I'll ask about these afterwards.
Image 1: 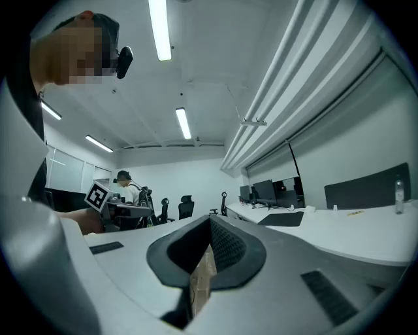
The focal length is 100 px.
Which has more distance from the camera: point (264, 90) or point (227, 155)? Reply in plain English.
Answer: Ranking point (227, 155) and point (264, 90) by depth, the farther comes out as point (227, 155).
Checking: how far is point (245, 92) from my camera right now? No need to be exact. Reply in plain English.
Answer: Point (245, 92) appears at a camera distance of 1.9 m.
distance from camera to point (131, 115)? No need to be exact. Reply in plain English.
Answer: From the viewpoint of this photo, point (131, 115) is 2.4 m away.
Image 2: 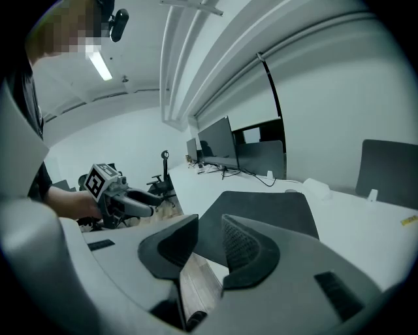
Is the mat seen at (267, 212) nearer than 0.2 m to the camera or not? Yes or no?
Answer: No.
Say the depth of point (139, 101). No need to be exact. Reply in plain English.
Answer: The distance between the lens and point (139, 101) is 2.3 m.
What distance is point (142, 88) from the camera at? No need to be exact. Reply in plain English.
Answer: Point (142, 88) lies at roughly 2.2 m from the camera.
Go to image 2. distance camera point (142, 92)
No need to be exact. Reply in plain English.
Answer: The camera depth at point (142, 92) is 2.3 m.
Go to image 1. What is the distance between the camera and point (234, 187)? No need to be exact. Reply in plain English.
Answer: The photo places point (234, 187) at a depth of 3.7 m.
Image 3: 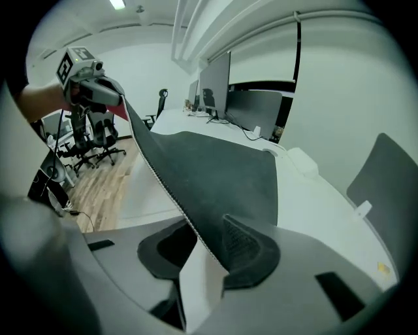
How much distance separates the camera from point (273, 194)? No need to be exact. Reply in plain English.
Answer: The distance between the lens and point (273, 194) is 0.2 m.
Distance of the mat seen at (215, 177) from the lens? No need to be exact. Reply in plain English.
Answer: From the lens, the mat seen at (215, 177) is about 0.2 m away.
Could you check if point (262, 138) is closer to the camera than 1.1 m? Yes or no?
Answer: Yes.
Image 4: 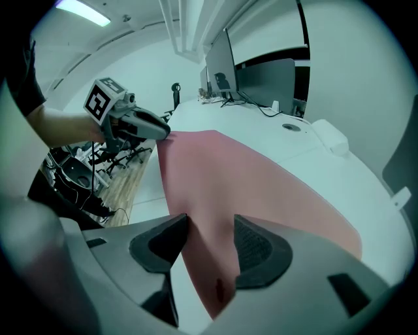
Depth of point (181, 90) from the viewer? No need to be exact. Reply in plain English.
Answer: Relative to the camera, point (181, 90) sits at a depth of 2.1 m.
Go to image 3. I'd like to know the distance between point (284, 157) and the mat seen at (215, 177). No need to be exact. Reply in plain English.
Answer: The mat seen at (215, 177) lies at a distance from point (284, 157) of about 0.3 m.
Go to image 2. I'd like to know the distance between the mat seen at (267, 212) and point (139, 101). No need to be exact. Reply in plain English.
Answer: As the crow flies, the mat seen at (267, 212) to point (139, 101) is 3.7 m.
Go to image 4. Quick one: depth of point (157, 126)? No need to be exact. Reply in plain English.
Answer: From the lens, point (157, 126) is about 0.2 m away.
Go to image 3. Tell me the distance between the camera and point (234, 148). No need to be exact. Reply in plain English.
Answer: The distance between the lens and point (234, 148) is 0.3 m.
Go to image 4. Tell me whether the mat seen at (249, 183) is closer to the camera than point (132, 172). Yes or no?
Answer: Yes.
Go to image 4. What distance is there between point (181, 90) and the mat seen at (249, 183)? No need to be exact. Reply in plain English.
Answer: A straight line from point (181, 90) to the mat seen at (249, 183) would be 3.0 m long.
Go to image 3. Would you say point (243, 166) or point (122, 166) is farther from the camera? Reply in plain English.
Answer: Between point (243, 166) and point (122, 166), the greater distance from the camera belongs to point (122, 166).
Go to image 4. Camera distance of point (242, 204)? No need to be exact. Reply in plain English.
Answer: The camera depth at point (242, 204) is 0.1 m.
